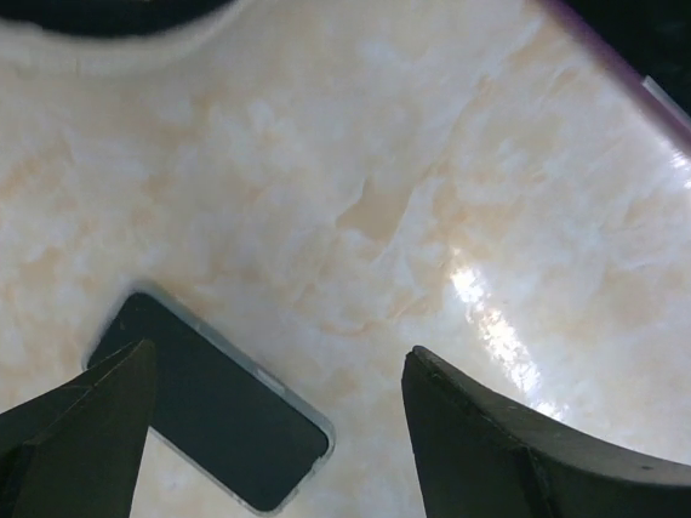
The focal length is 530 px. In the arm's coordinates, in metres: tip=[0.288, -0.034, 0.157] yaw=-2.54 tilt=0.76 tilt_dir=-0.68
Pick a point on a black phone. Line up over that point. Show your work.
Black phone: at (232, 419)
Going straight down, the gripper lands at: (342, 289)
Offset right in the picture ≈ -0.060 m
Offset up in the picture ≈ -0.077 m
Picture right, in the arm's axes = (cos(yaw), sin(yaw)) = (cos(-2.54), sin(-2.54)) = (-0.824, -0.566)
Picture up, in the arm's axes = (-sin(yaw), cos(yaw)) = (0.566, -0.824)
Move = offset right × picture right + offset up × picture up = -0.060 × (-0.824, -0.566) + (-0.077) × (0.566, -0.824) = (0.006, 0.097) m
Goal = tip + move = (0.288, -0.034) + (0.006, 0.097) = (0.294, 0.063) m
Length of the move = √(0.006² + 0.097²) = 0.097 m
Lined up to begin with (within 0.02 m)? 0.097 ≥ 0.02, so no
